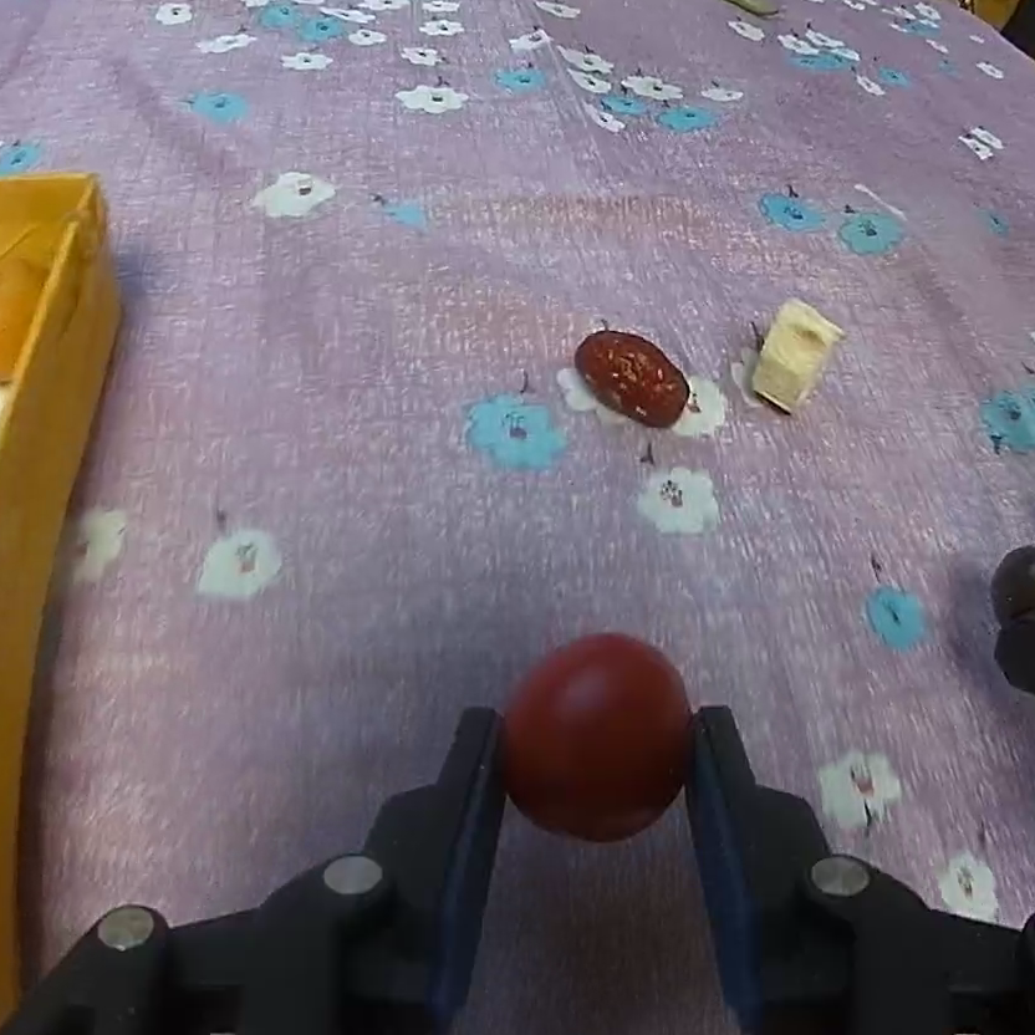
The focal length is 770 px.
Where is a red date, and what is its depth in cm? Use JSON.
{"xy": [631, 377], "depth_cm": 18.1}
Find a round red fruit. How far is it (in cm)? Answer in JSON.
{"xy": [596, 753], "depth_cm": 10.3}
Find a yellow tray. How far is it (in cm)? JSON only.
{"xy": [39, 470], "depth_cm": 12.5}
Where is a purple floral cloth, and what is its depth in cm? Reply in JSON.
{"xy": [381, 371], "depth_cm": 18.3}
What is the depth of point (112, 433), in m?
0.159
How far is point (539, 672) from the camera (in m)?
0.112
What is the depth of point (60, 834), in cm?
11.3
